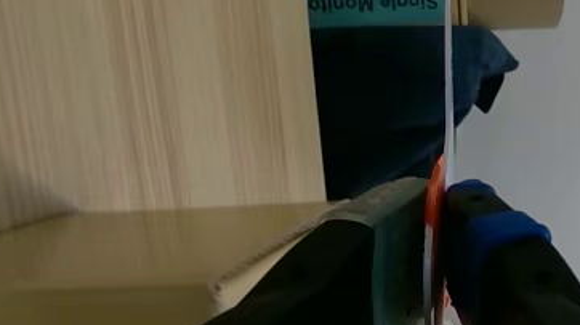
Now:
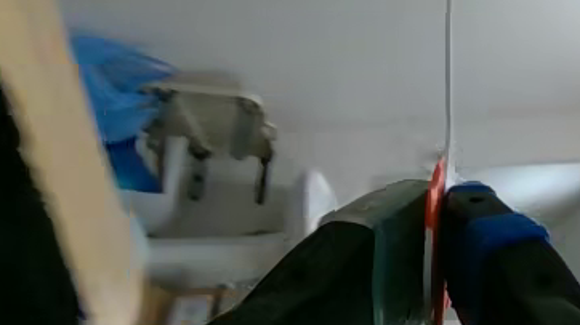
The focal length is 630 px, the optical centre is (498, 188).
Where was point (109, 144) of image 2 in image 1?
out of view
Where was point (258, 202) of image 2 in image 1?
out of view
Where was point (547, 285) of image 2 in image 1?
on the gripper
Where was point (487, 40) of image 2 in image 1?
out of view
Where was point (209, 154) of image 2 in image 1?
out of view
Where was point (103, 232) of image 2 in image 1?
out of view
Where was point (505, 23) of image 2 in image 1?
out of view
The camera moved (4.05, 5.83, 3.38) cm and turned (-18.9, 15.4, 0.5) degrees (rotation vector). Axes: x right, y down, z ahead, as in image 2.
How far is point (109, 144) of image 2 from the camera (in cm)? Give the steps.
Match in image 1: out of view, so can't triangulate
Depth ≈ 167.3 cm
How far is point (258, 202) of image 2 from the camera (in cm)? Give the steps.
Match in image 1: out of view, so can't triangulate
Depth ≈ 240.7 cm
